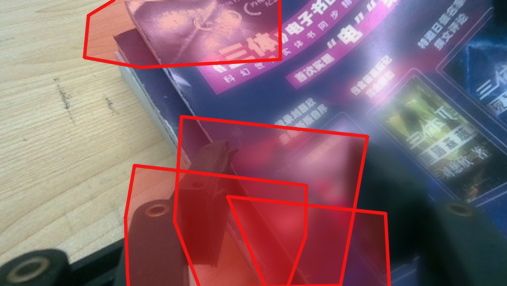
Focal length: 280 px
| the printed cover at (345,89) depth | 133 mm. |
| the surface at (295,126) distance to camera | 111 mm. |
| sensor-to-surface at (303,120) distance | 114 mm. |
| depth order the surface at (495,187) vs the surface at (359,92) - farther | The surface at (359,92). |
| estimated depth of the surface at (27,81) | 171 mm. |
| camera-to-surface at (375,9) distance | 160 mm. |
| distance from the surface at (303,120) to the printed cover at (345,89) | 34 mm. |
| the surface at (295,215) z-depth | 88 mm. |
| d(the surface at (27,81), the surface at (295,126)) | 169 mm. |
